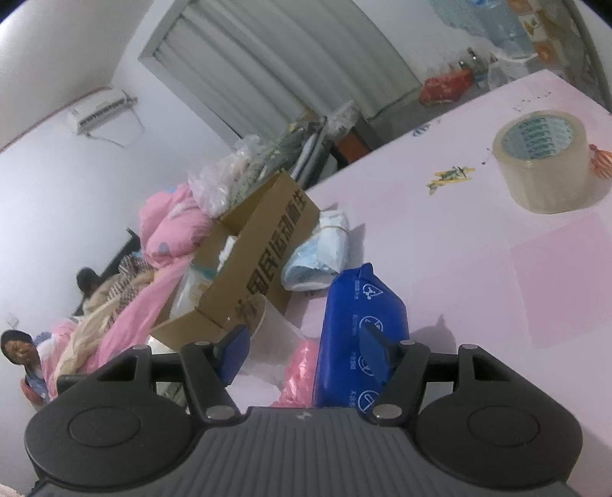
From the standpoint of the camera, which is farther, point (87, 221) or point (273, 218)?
point (87, 221)

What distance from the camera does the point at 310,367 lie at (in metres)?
0.21

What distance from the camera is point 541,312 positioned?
0.447 ft

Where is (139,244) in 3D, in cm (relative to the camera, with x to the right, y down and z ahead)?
(-148.6, -15.0, 226.6)

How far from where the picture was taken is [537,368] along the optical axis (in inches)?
4.65

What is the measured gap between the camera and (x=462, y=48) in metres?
1.52

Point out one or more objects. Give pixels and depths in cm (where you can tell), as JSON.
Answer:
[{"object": "cardboard box", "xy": [260, 268], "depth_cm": 36.0}, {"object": "tape roll", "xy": [543, 161]}, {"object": "blue pack", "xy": [360, 329]}]

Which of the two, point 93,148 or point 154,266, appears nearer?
point 154,266

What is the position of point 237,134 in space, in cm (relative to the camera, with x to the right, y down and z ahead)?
(-77.1, -146.5, 302.0)

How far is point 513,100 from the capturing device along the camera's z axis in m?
0.29

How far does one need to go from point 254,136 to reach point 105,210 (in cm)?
201.9

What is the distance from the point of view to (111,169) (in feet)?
7.46

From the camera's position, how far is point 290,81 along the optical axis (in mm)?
2469

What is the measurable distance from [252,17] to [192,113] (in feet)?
4.05

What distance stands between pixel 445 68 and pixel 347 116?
1.11 meters

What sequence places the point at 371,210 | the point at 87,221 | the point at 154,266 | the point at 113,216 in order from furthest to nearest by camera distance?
1. the point at 113,216
2. the point at 87,221
3. the point at 154,266
4. the point at 371,210

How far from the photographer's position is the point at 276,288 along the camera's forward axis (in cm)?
37.1

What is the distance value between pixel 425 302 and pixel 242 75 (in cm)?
313.4
